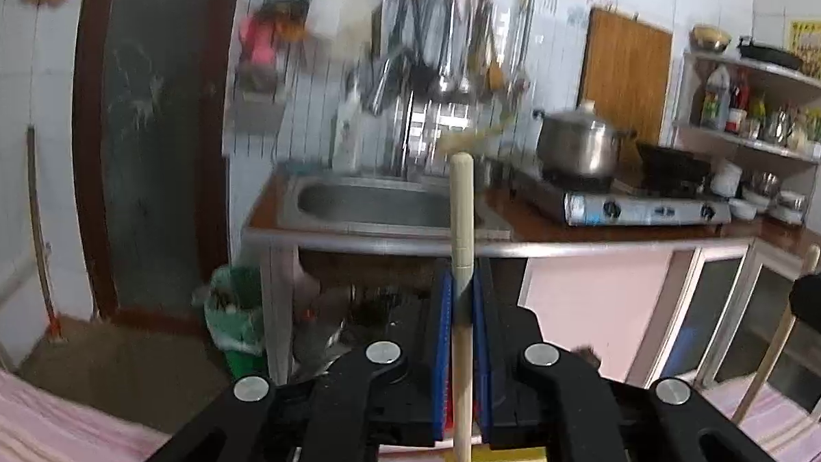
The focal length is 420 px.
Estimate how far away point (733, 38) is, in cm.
171.3
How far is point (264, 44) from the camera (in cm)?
113.2
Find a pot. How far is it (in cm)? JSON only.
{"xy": [576, 144], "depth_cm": 110.5}
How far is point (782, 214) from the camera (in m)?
1.422
